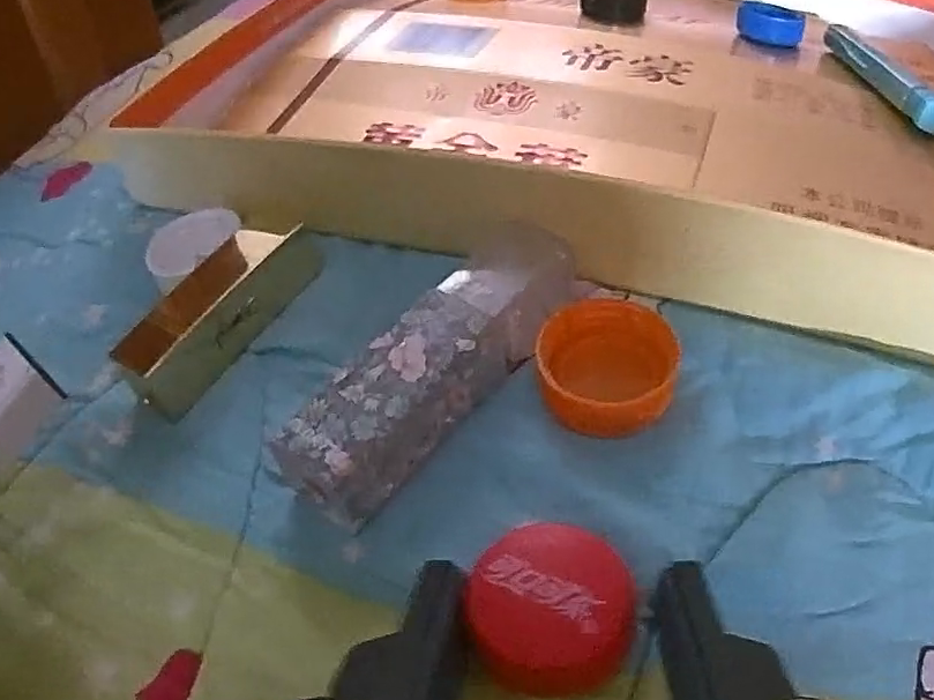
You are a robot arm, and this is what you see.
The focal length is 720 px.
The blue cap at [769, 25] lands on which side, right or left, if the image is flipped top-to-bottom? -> right
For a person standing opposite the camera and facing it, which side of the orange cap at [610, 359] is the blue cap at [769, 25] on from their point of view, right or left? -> left
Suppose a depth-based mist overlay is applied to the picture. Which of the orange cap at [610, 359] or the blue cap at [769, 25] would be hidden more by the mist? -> the blue cap
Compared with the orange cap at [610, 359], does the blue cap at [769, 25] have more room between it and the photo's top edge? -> no
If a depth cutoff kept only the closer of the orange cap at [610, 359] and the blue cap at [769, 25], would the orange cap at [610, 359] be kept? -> yes
